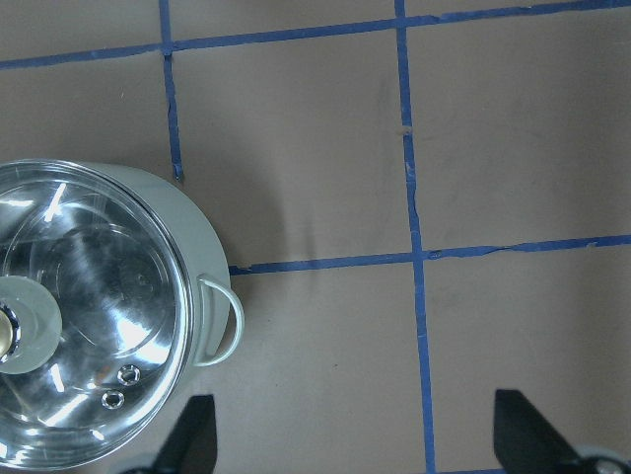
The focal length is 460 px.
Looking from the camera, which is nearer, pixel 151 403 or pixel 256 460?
pixel 151 403

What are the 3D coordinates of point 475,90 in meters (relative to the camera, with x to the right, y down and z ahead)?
(0.160, -0.148, 0.463)

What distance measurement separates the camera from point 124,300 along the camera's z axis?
1.499 ft

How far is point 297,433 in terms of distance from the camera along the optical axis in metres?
0.49

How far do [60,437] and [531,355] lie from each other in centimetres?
45.0

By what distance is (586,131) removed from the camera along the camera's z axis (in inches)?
18.17

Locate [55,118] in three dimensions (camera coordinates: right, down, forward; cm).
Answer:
(-27.7, -12.5, 48.4)

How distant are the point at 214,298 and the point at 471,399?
291mm

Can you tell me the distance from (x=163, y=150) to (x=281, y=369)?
0.26 metres

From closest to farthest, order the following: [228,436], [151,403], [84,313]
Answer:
[151,403] < [84,313] < [228,436]

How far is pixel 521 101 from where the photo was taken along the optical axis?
18.20 inches

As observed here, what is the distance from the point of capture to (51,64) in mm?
480

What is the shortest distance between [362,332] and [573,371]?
223mm

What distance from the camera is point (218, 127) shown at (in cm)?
47.7

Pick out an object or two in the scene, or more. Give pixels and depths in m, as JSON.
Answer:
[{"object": "lid", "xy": [88, 268], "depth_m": 0.458}]

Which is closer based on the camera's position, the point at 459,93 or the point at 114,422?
the point at 114,422

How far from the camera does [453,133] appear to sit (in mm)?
467

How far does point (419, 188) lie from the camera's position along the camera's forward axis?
0.47m
